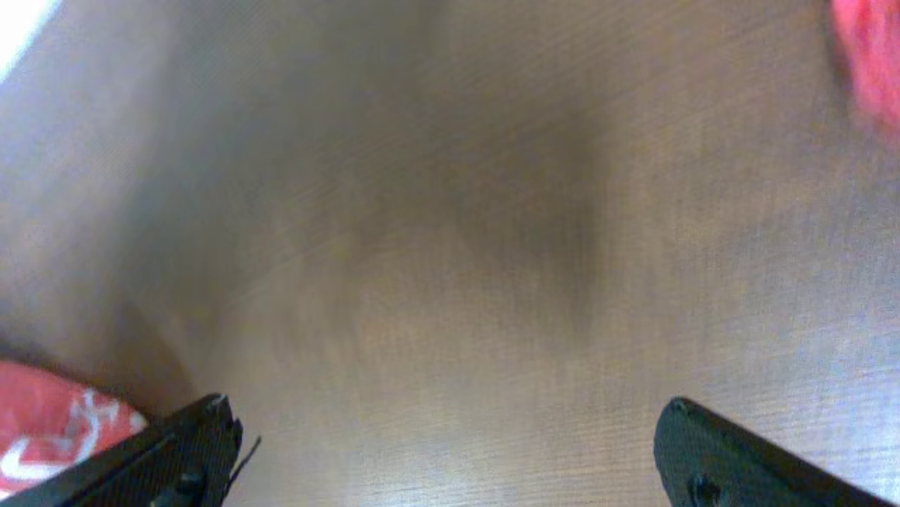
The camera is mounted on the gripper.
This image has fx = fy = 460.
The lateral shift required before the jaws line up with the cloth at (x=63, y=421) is 23.2 centimetres to the left.
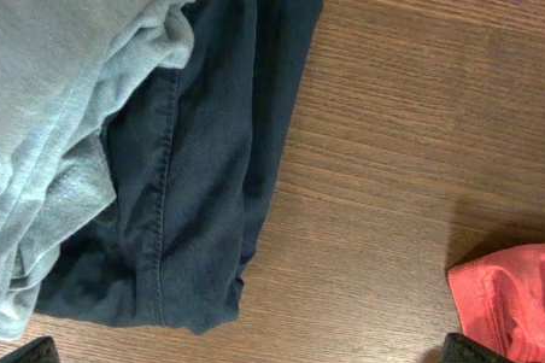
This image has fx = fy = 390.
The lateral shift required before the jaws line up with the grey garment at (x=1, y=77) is 7.7 centimetres to the left.
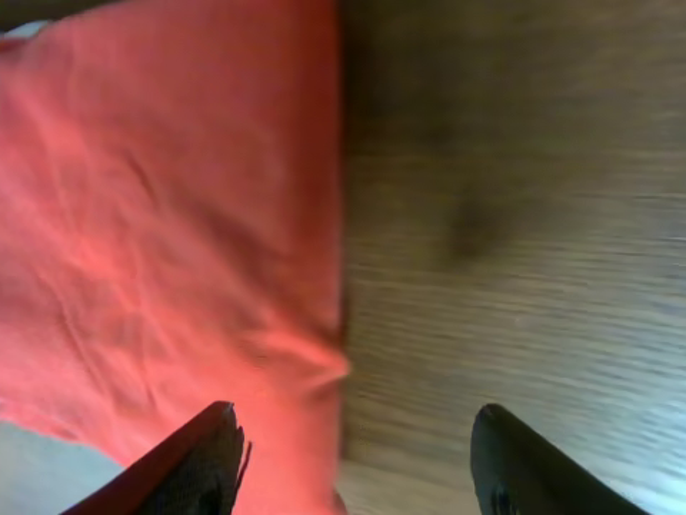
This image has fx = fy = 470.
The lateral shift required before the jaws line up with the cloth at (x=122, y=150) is 7.3 centimetres to the left.
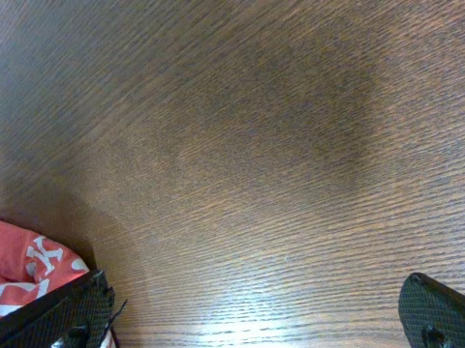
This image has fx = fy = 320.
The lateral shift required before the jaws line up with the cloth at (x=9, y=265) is 22.2 centimetres to the left.
